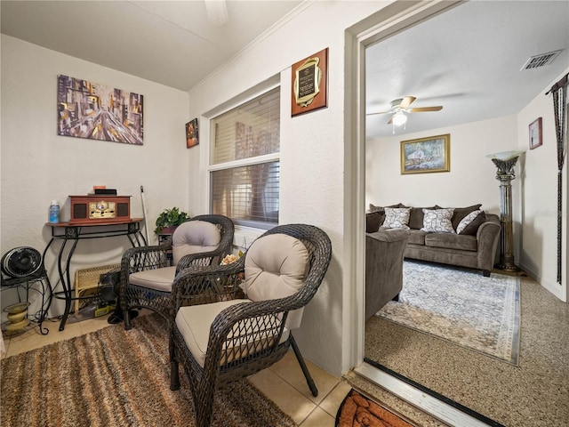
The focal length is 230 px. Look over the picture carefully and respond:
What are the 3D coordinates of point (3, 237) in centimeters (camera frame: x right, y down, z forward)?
(-242, 20, 201)

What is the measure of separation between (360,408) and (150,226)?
8.92ft

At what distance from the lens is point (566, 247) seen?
2420 mm

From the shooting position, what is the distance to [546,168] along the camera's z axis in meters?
2.94

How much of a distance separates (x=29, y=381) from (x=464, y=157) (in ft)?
20.4

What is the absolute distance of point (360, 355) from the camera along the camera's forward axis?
1514mm

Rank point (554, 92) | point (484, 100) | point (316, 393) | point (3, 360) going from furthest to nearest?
1. point (484, 100)
2. point (554, 92)
3. point (3, 360)
4. point (316, 393)

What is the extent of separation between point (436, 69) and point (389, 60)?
0.61 m

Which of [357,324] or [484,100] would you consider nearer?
[357,324]

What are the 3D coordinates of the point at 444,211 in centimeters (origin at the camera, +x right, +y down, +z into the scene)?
(290, -4, 424)

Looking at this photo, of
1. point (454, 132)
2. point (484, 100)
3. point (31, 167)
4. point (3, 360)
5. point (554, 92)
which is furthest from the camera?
point (454, 132)

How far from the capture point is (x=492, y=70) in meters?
2.58

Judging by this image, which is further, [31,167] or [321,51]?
[31,167]

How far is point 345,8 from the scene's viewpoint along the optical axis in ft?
4.53

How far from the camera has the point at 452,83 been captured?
287cm

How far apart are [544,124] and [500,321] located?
2.72 metres

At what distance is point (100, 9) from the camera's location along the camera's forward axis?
5.58ft

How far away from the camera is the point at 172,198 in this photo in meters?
2.98

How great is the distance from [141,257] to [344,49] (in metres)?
2.34

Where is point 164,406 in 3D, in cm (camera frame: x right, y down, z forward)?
(-62, 100, 120)

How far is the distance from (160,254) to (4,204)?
1300 mm

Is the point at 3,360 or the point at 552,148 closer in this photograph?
the point at 3,360

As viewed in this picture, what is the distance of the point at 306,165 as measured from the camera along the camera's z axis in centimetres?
161
